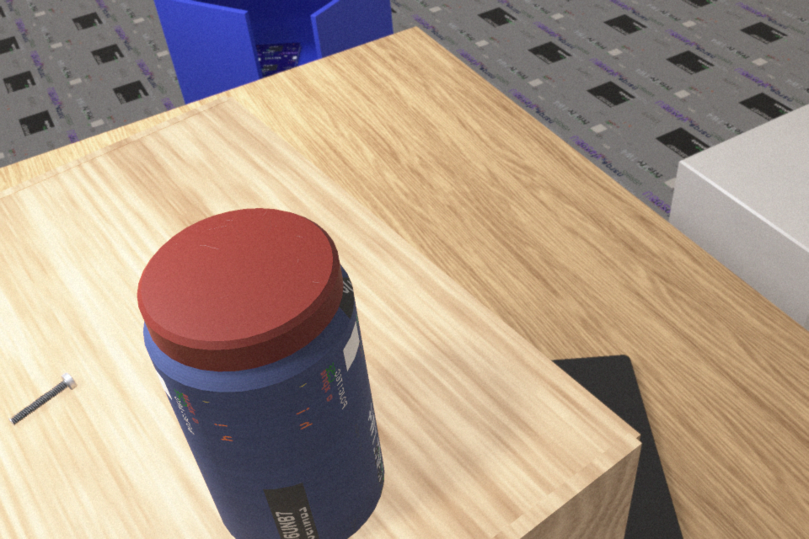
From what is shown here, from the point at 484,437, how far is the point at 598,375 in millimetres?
790

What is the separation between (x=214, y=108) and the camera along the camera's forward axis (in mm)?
644

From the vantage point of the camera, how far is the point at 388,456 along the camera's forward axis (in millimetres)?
402

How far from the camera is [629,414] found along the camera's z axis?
1108 mm

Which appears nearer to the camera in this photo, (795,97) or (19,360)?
(19,360)

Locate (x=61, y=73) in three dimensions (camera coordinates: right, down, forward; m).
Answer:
(-1.525, -0.872, 3.754)

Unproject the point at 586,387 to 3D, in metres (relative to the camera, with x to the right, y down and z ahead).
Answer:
(0.248, 0.161, 1.146)

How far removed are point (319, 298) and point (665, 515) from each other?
0.84m

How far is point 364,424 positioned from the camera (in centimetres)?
34.0

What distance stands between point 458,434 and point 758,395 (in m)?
0.85

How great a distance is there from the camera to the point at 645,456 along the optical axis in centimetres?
106.1

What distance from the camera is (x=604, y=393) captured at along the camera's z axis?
3.728 ft

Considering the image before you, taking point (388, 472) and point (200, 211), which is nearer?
point (388, 472)

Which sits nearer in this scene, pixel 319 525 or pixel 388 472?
pixel 319 525

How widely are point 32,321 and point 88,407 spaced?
83mm

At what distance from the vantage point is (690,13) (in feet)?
12.08

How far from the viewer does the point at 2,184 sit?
1630 millimetres
